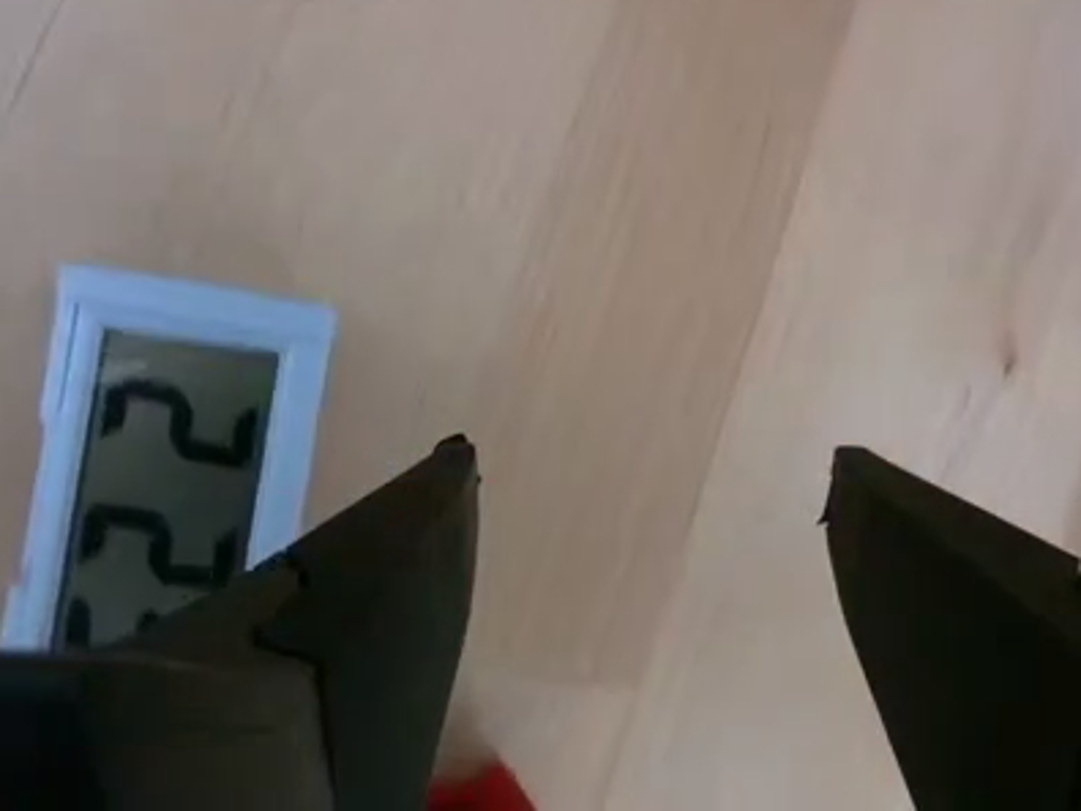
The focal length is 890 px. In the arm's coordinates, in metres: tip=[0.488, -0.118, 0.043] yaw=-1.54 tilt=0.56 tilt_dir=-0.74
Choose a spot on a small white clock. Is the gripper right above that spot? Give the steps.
Small white clock: pixel (186, 370)
Where the gripper would land: (526, 452)
Gap right in the image ~ -0.053 m
Gap up in the image ~ 0.015 m
Image right, in the arm's axes = (cos(yaw), sin(yaw)) = (cos(-1.54), sin(-1.54)) = (0.031, -1.000)
Image up, in the arm's axes = (-sin(yaw), cos(yaw)) = (1.000, 0.031)
Move = gap right * image right + gap up * image up = -0.053 * (0.031, -1.000) + 0.015 * (1.000, 0.031) = (0.013, 0.053) m
Target = tip + move = (0.488, -0.118) + (0.013, 0.053) = (0.501, -0.065) m
Length of the move = sqrt(0.013**2 + 0.053**2) = 0.055 m
Lined up (within 0.02 m)? 0.055 >= 0.02, so no
